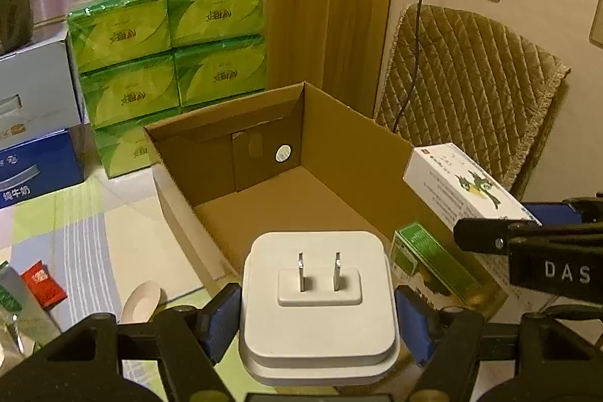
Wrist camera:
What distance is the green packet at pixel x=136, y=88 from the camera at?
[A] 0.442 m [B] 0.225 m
A
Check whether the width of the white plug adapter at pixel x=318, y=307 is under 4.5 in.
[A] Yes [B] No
A
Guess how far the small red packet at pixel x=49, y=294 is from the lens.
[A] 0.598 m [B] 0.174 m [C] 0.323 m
C
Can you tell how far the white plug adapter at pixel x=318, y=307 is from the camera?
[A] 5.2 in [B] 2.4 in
A
